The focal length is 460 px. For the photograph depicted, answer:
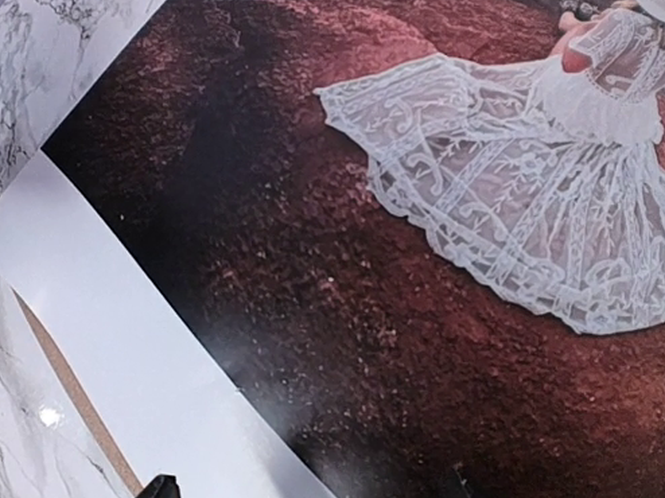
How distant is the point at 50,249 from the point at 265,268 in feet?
0.344

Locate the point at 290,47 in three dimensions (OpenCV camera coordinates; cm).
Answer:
(-1.3, -6.5, 14.0)

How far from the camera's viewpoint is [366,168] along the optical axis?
0.120 meters

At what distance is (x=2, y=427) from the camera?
162 mm

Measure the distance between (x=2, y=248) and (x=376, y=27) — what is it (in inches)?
7.54

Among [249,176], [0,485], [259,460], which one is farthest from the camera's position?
[0,485]

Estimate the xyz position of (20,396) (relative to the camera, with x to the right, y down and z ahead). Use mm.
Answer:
(-132, 62, 160)

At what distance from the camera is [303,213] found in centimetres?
12.4

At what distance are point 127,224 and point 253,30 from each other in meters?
0.080

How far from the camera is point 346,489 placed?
0.103 meters

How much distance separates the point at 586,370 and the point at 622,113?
63 millimetres

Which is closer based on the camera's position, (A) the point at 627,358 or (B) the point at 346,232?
(A) the point at 627,358

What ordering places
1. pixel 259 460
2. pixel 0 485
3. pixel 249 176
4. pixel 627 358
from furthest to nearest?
pixel 0 485, pixel 249 176, pixel 259 460, pixel 627 358

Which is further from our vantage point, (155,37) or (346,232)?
(155,37)

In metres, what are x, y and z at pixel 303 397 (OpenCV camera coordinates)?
(-0.007, 0.037, 0.113)

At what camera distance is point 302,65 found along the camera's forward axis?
0.447ft

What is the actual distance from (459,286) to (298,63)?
83 millimetres

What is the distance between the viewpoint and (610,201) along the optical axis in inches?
3.80

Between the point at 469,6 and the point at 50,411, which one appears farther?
the point at 50,411

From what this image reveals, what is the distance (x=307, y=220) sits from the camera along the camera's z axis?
0.123 metres

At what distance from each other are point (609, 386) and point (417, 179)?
0.222ft

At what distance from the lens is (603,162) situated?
0.323 ft

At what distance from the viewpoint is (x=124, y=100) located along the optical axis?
167 millimetres
